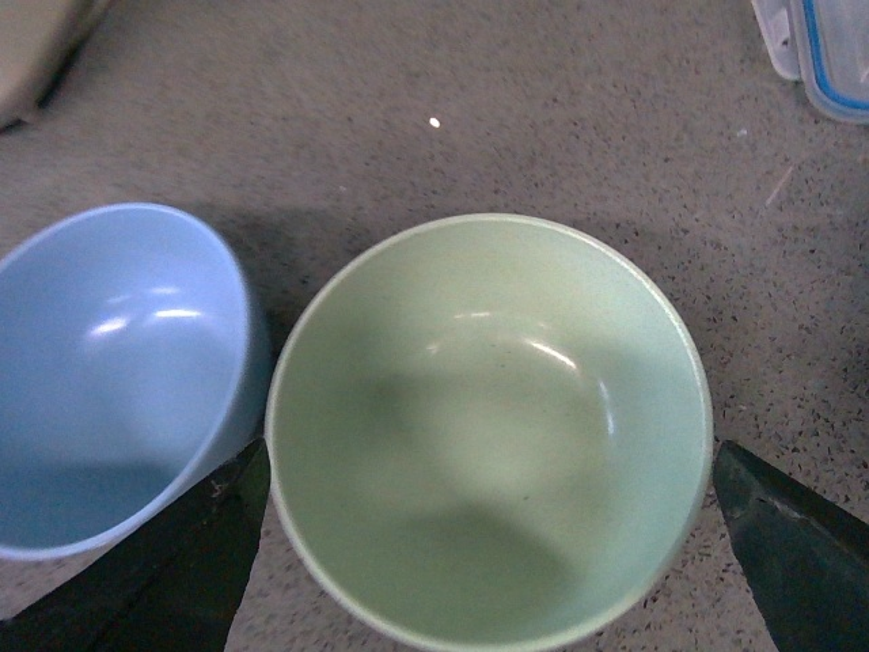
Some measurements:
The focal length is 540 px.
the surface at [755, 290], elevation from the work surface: 0mm.
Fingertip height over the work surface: 110mm.
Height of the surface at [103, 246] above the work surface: 45mm.
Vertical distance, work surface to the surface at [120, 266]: 33mm.
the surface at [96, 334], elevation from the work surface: 17mm.
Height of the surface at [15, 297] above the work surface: 48mm.
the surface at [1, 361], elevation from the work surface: 40mm.
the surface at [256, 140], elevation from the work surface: 0mm.
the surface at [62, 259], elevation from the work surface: 47mm.
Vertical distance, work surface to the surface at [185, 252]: 40mm.
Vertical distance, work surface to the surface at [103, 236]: 49mm.
